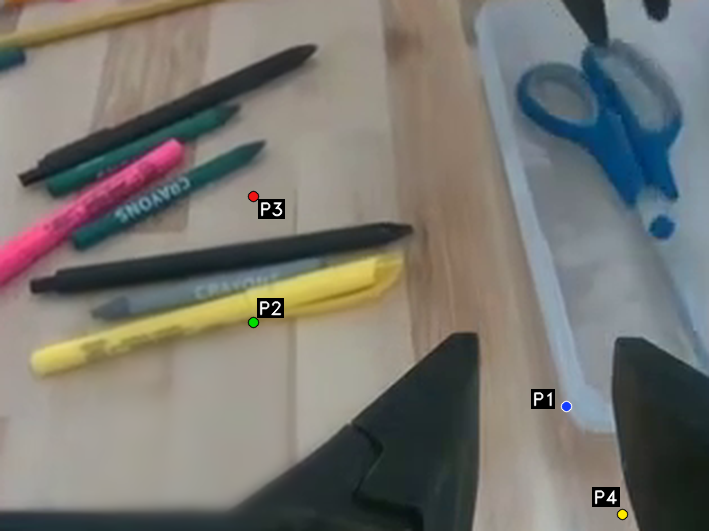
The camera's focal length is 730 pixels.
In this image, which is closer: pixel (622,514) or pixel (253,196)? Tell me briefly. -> The nearer one is pixel (622,514).
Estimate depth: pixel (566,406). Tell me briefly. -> Around 26.6 cm.
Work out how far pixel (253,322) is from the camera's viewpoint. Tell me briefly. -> I'd say 29.1 cm.
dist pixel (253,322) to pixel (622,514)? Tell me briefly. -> Around 15.3 cm, point to point.
